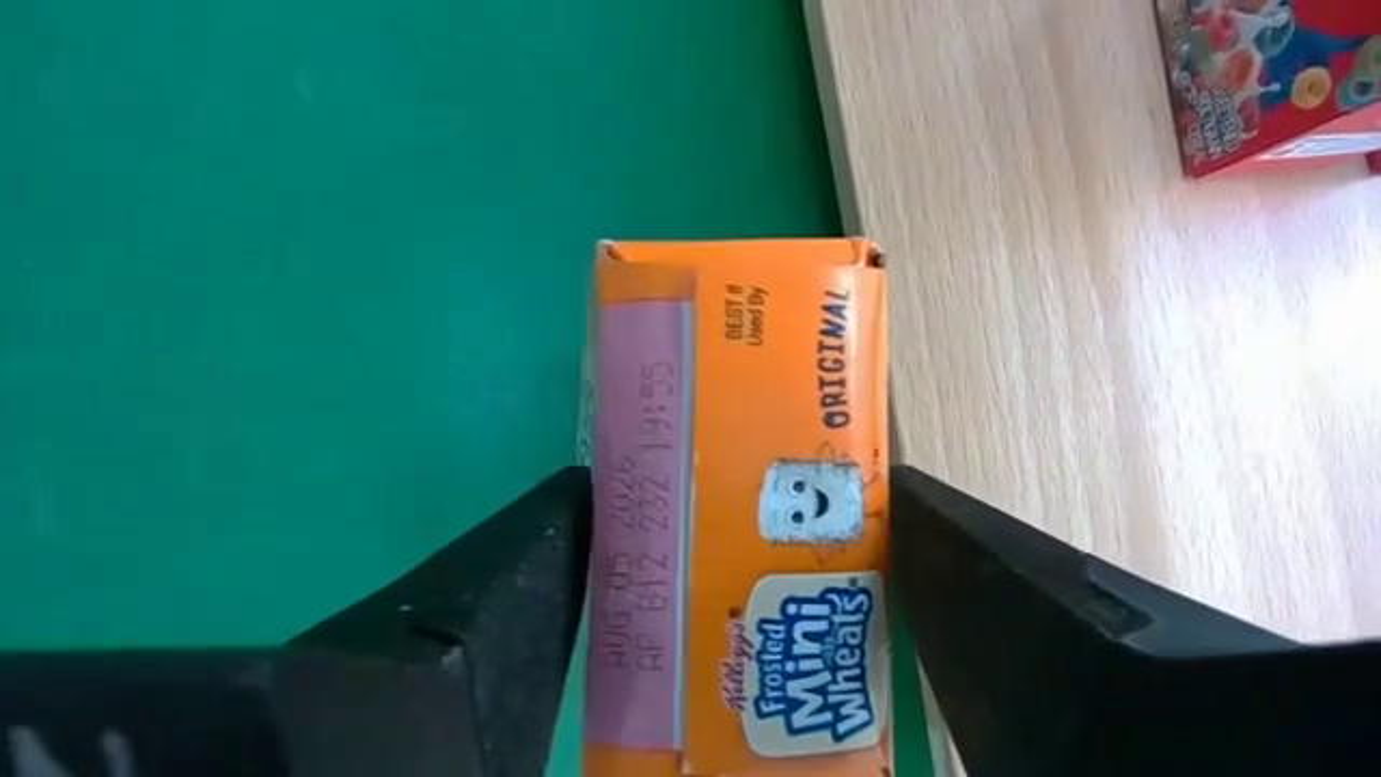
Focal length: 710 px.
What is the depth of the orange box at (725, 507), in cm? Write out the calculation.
Real span ≈ 3.7 cm
Edges: (594, 507), (887, 507)
Apparent span = 887 − 594 = 293 px
Depth = focal length × real span ÷ apparent span = 710 × 3.7 ÷ 293 = 9.0 cm
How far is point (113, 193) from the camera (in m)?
0.200
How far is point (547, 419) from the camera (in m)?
0.209
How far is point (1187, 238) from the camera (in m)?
0.188
